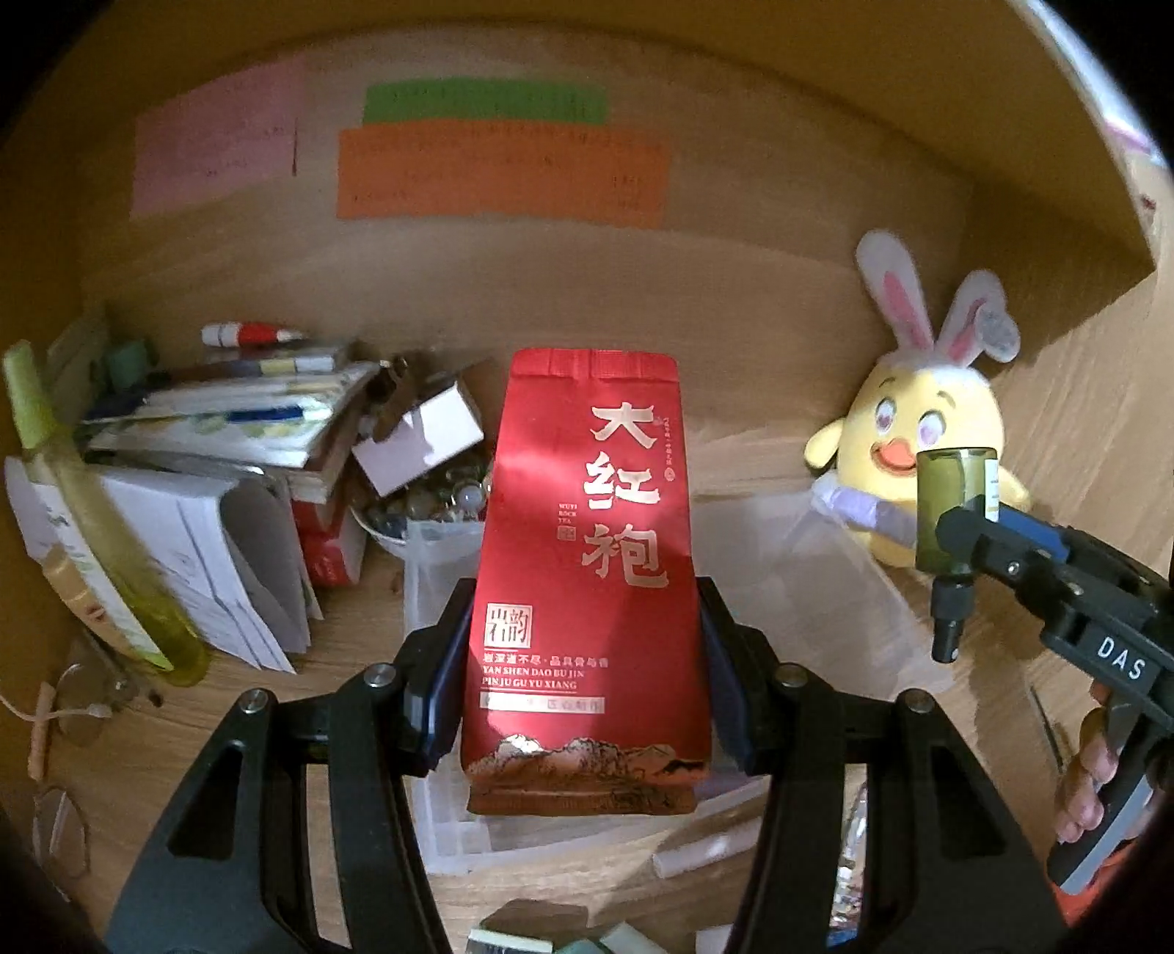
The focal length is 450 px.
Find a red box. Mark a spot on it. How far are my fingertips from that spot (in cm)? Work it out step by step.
Where the fingertips would meet: pixel (585, 592), depth ≈ 13.1 cm
Red box: pixel (585, 684), depth ≈ 8.7 cm
Ahead = object depth − fingertip depth = 8.7 − 13.1 = -4.4 cm
Right of the fingertips ≈ 0.0 cm
Down from the fingertips ≈ 0.9 cm
Distance = √(ahead² + right² + down²) = √((-4.4)² + 0.0² + 0.9²) = 4.5 cm
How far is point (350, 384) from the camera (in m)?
0.208
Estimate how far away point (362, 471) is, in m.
0.256
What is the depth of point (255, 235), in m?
0.203
